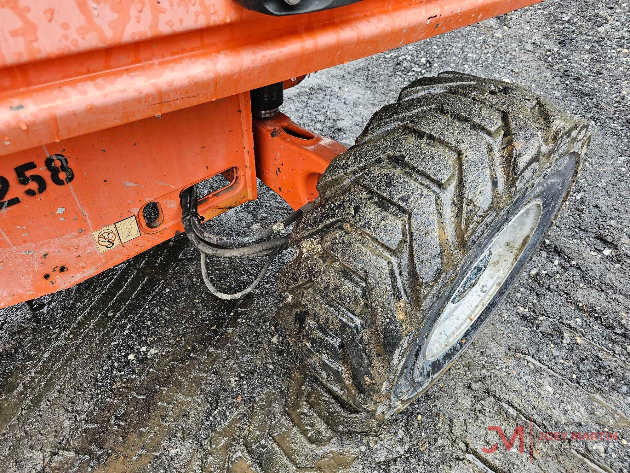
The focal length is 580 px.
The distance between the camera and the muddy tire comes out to 1.04 m.
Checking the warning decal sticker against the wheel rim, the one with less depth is the warning decal sticker.
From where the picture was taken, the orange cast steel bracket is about 1.36 m away.
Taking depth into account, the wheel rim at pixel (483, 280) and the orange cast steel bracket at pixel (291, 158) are 0.64 m apart.
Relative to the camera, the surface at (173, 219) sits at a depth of 1.31 m.
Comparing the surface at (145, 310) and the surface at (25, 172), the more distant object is the surface at (145, 310).
